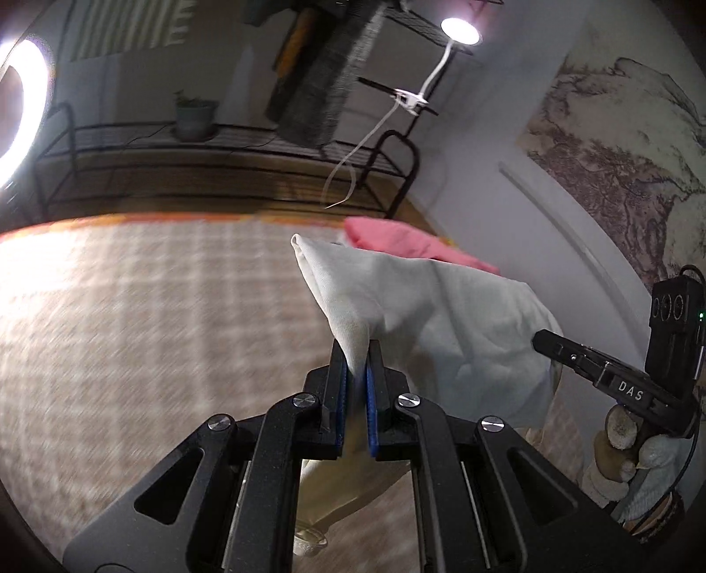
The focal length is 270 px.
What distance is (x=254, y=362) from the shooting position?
255 mm

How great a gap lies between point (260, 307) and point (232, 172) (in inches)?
37.49

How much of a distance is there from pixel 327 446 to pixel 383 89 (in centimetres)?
101.7

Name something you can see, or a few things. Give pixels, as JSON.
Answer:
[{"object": "black metal rack", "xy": [133, 141]}, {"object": "white garment", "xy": [441, 318]}]

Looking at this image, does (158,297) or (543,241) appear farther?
(543,241)

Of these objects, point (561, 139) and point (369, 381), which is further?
point (561, 139)

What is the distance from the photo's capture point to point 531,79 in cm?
76.5

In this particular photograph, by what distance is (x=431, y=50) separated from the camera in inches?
39.31

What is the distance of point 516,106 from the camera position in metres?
0.876

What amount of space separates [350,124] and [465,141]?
23.94 inches

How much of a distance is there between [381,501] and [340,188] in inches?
50.24

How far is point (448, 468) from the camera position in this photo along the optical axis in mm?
51

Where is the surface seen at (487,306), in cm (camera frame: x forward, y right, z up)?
(19.3, 10.3, -2.1)

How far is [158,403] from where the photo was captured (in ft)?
0.597

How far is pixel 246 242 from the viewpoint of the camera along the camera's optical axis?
0.362 meters

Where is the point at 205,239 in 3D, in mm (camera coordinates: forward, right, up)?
(335, -206, 56)

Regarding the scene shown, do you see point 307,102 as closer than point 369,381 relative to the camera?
No

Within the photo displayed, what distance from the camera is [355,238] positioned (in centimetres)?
35.2
